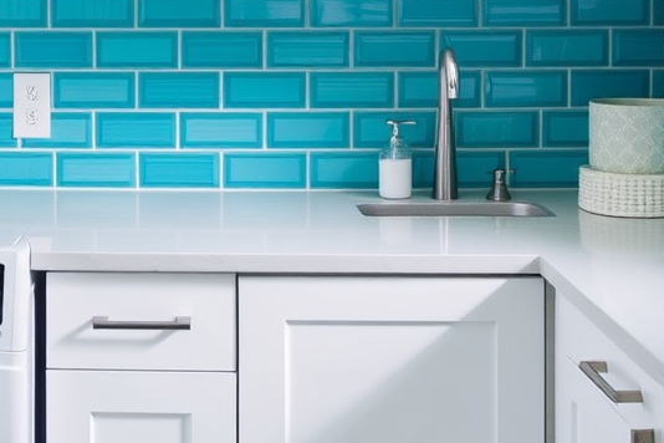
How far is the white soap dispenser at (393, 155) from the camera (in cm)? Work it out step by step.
Edges: (394, 120), (394, 199)
Physical size ≈ 14.8 cm
Apparent size = 199 - 120 = 79 px
Focal length ≈ 1270 px
Distance = focal length * physical size / apparent size = 1270 * 14.8 / 79 = 237.9 cm
